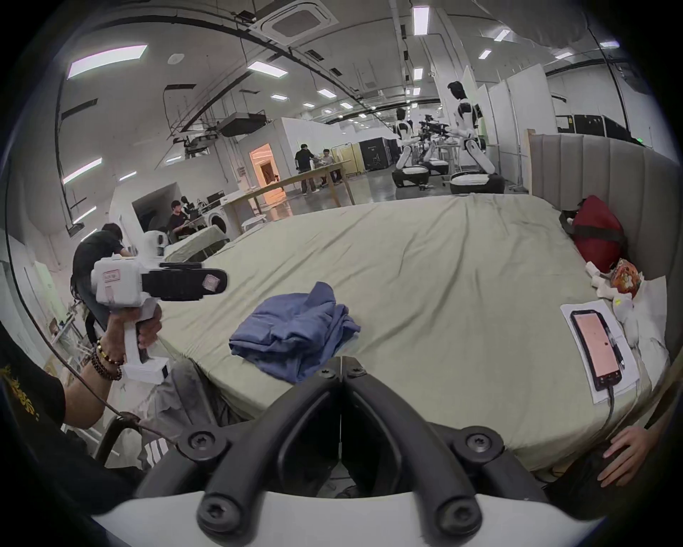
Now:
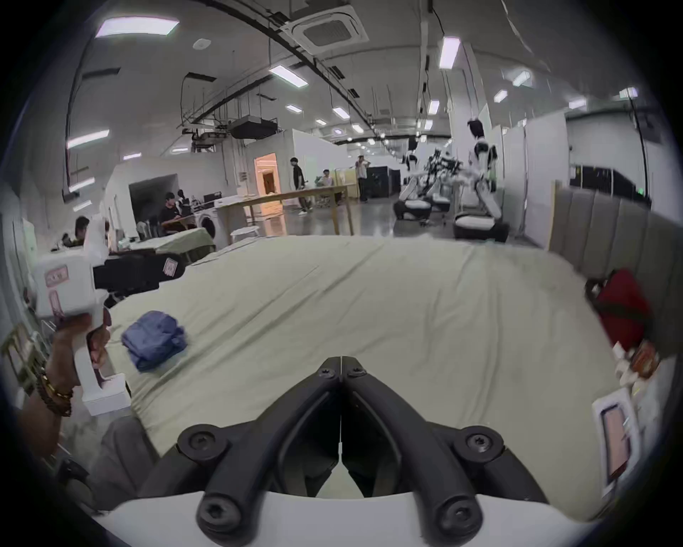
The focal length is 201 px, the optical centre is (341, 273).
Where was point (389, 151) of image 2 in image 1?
[382, 122]
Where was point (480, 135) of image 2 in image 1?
[462, 96]
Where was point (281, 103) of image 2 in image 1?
[266, 94]
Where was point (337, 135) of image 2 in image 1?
[327, 115]
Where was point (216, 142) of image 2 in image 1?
[208, 145]
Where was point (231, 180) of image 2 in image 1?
[231, 177]
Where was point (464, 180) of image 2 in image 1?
[456, 141]
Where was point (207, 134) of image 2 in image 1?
[198, 138]
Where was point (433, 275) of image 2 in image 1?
[412, 225]
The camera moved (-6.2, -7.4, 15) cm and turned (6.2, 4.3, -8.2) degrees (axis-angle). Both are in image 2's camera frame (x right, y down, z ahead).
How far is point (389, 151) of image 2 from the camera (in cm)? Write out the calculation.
In image 1: (382, 122)
Lens distortion: too large to triangulate
Depth by eye ~ 687.6 cm
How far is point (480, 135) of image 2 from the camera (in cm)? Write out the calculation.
In image 1: (462, 96)
Lens distortion: too large to triangulate
Depth by eye ~ 160.1 cm
